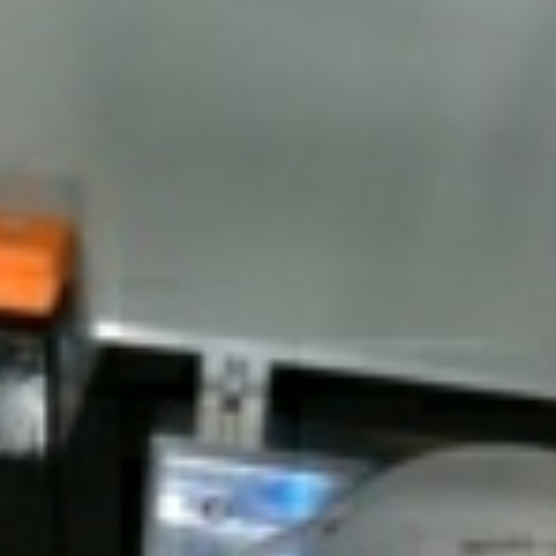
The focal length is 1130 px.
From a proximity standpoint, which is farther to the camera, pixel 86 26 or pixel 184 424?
pixel 184 424

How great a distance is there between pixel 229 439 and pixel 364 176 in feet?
0.605

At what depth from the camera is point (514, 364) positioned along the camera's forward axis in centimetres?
24.6

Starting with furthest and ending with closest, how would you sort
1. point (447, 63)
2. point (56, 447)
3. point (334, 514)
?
1. point (334, 514)
2. point (56, 447)
3. point (447, 63)

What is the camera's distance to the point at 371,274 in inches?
9.43

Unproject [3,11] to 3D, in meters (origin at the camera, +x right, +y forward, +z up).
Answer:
(-0.053, 0.222, 0.051)

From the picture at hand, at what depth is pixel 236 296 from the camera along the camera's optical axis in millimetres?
245

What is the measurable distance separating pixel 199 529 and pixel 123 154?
208mm

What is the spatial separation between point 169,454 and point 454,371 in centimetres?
17.1

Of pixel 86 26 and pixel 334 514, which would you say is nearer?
pixel 86 26

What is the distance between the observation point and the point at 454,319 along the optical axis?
0.795ft

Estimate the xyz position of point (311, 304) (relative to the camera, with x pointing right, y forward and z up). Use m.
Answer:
(0.007, 0.244, -0.006)

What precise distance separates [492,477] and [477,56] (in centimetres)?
18.4

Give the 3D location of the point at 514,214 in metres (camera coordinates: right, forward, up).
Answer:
(0.048, 0.230, 0.013)

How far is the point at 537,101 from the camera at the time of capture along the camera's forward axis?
8.66 inches

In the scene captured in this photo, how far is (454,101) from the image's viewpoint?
0.221 meters

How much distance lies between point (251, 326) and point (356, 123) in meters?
0.052

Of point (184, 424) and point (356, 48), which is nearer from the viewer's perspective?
point (356, 48)

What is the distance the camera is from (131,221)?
239mm

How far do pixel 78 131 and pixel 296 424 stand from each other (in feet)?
0.609

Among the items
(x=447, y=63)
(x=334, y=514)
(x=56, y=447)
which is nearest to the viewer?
(x=447, y=63)

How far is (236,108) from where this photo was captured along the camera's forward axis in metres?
0.226

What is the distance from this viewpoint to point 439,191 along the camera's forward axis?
230 mm
